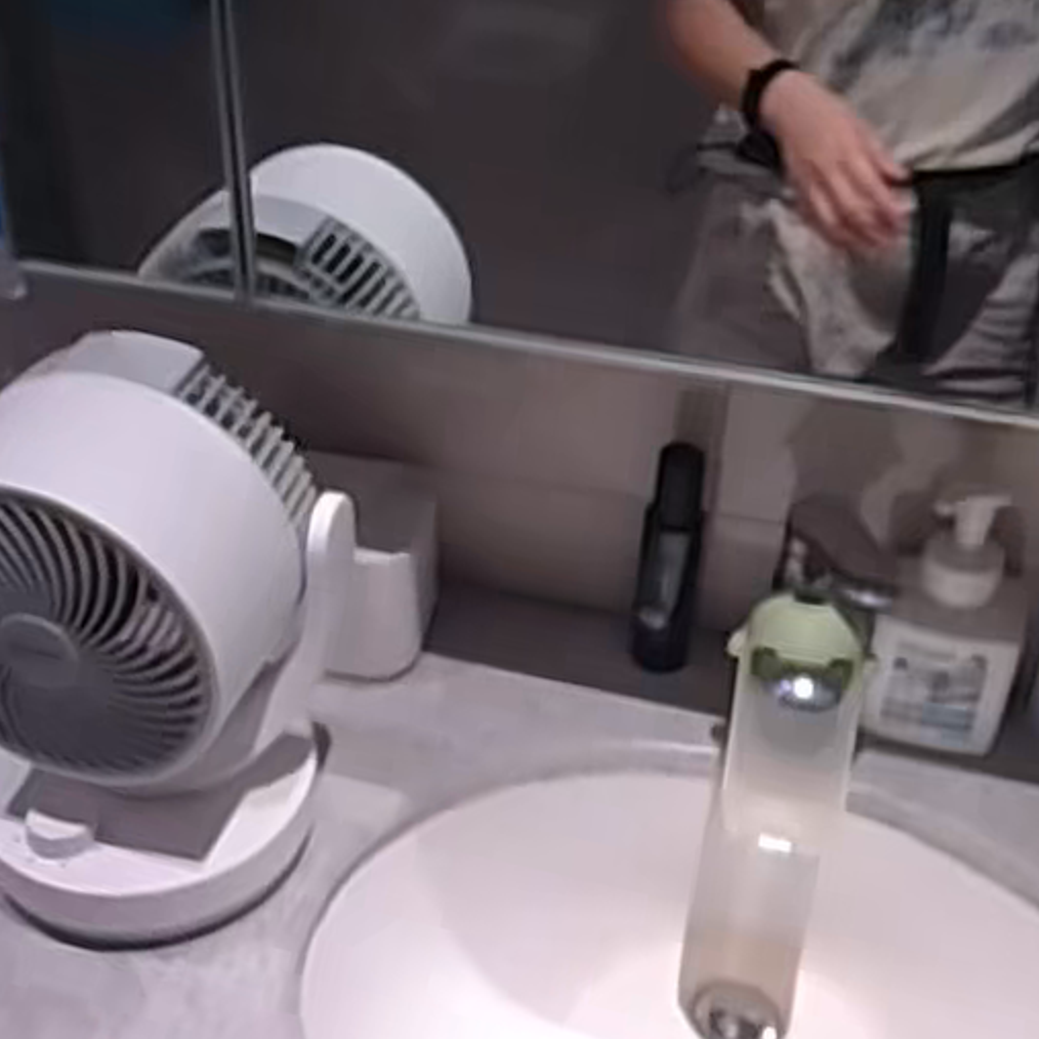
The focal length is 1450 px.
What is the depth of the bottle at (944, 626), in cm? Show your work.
Opposite edges: (970, 496), (934, 754)
True size ≈ 15.8 cm
Apparent size = sqrt((970 - 934)^2 + (754 - 496)^2) = 260 px
Distance from the camera = focal length * true size / apparent size = 1450 * 15.8 / 260 = 88.1 cm
